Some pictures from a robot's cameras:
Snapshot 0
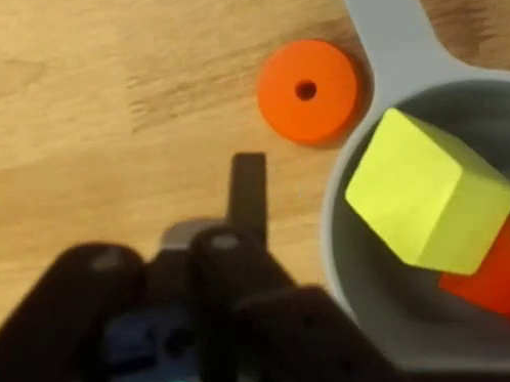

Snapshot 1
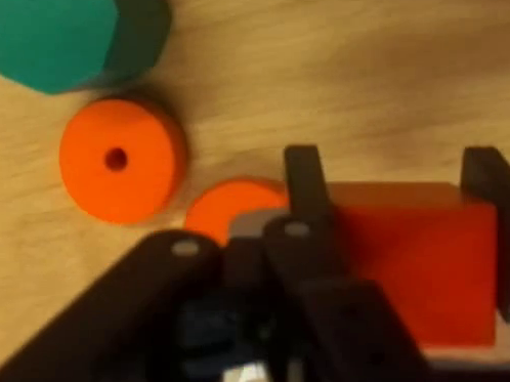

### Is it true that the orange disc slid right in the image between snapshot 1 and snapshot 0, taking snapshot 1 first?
yes

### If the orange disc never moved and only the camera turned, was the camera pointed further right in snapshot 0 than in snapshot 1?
no

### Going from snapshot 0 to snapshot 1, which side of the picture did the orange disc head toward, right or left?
left

